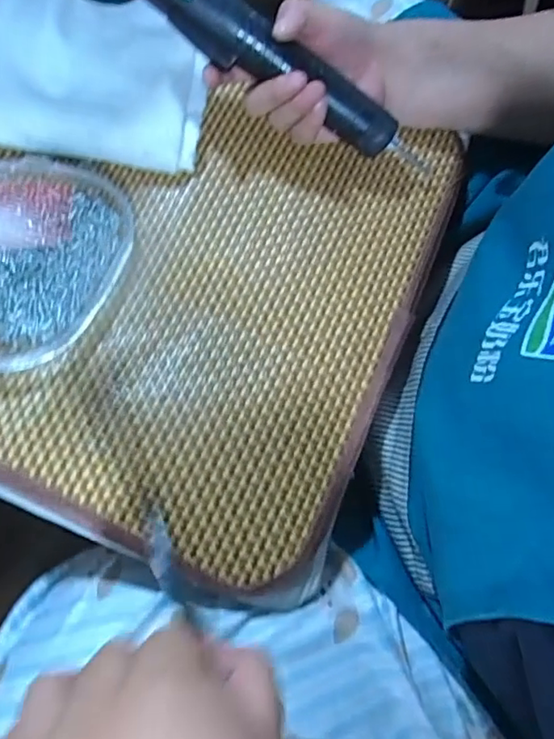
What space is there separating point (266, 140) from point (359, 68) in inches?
3.33

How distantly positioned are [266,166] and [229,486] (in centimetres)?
22.7

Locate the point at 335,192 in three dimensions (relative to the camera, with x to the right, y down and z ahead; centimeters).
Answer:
(4.4, -13.3, 40.2)

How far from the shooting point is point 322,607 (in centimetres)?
37.4

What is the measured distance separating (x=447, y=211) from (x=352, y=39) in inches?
5.70

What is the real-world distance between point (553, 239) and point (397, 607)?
0.247 meters

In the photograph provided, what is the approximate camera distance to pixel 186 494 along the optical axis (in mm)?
352

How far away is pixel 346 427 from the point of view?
0.374 meters

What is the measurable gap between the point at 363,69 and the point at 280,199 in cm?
10.9

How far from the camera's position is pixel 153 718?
0.606ft

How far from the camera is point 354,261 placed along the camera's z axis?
0.394 metres

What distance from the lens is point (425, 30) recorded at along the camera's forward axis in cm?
37.7

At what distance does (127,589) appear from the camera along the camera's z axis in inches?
14.66

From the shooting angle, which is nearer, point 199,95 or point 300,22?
point 300,22

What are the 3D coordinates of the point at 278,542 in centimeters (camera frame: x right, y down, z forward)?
(0.0, 10.0, 35.4)

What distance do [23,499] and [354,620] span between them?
214 millimetres

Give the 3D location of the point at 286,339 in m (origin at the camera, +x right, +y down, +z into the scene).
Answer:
(0.006, -0.022, 0.384)

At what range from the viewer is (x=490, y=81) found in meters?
0.383

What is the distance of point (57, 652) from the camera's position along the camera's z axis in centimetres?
35.2

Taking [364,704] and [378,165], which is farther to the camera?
[378,165]
